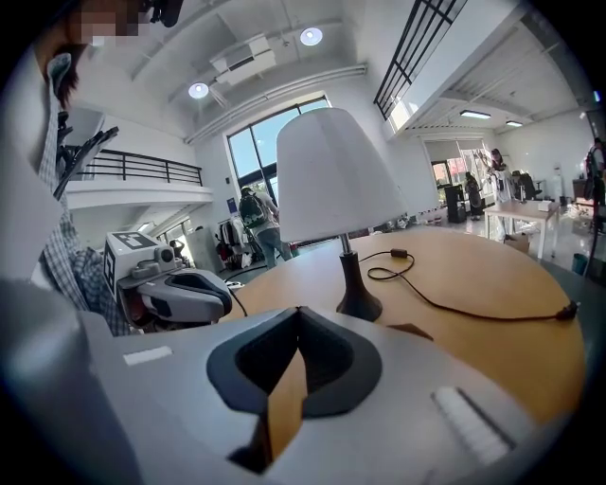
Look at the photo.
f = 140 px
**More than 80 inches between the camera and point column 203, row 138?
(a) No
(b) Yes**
b

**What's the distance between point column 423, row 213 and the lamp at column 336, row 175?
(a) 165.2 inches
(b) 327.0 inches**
a

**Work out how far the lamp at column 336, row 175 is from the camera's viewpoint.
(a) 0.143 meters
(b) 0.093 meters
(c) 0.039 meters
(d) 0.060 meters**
a

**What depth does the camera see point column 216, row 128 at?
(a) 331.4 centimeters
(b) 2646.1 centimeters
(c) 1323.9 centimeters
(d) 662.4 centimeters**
a

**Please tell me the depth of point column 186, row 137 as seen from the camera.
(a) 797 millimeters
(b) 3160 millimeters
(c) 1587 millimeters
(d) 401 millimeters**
b

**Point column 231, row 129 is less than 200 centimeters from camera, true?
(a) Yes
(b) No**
b

